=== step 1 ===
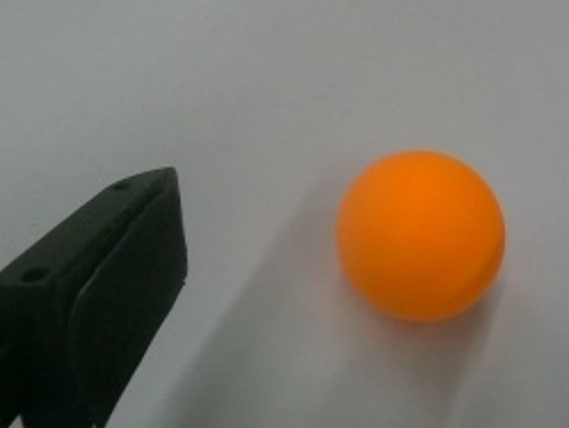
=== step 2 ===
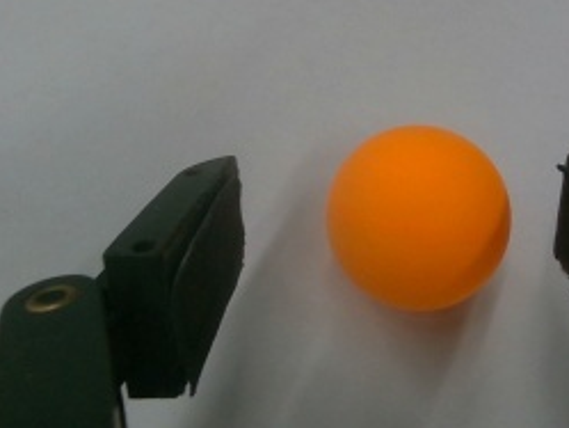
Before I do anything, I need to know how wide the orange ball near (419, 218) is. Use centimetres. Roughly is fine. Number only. 4
